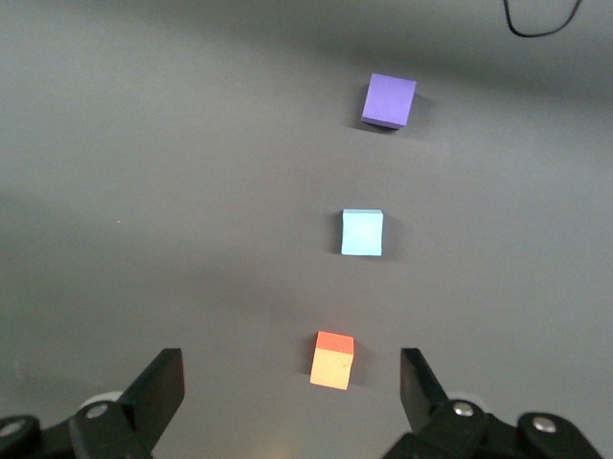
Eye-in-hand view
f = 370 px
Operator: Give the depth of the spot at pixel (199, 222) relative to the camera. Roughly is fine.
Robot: 25 inches
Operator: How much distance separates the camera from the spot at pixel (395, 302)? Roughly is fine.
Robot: 24 inches
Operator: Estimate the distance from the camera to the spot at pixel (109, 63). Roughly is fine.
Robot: 24 inches
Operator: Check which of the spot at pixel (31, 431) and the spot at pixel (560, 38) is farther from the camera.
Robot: the spot at pixel (560, 38)
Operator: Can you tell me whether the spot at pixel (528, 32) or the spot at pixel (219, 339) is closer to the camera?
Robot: the spot at pixel (528, 32)
